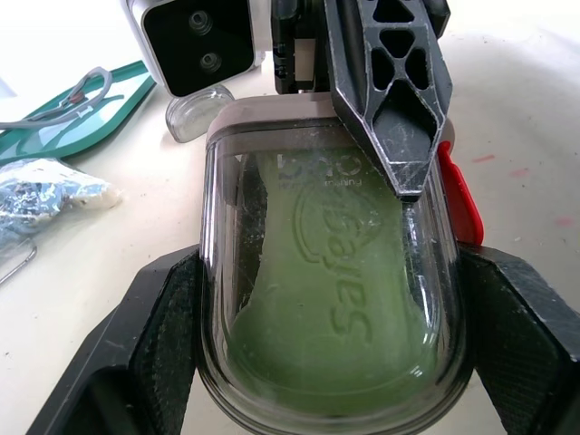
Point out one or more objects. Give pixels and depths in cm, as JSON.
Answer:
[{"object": "green soap bar", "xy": [330, 304], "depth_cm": 7.8}]

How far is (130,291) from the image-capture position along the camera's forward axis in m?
0.07

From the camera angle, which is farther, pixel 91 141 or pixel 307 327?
pixel 91 141

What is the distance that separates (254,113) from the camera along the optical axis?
0.325 ft

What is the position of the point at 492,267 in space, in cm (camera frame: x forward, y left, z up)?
(7.4, -4.2, -1.0)

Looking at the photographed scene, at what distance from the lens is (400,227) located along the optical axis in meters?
0.08

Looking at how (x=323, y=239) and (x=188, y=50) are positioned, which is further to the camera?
(x=188, y=50)

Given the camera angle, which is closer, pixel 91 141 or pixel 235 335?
pixel 235 335

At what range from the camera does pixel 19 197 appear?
0.945 feet

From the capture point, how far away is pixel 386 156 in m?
0.08

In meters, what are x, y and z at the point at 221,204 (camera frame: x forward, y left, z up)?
(0.092, 0.018, 0.004)

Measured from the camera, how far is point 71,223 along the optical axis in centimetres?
29.7

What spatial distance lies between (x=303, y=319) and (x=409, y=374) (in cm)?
2.4

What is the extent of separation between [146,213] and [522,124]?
0.25m

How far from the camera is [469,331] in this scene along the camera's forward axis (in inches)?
3.16

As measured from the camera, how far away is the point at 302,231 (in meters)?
0.08

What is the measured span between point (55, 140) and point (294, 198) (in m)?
0.44

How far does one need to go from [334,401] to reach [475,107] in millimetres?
215
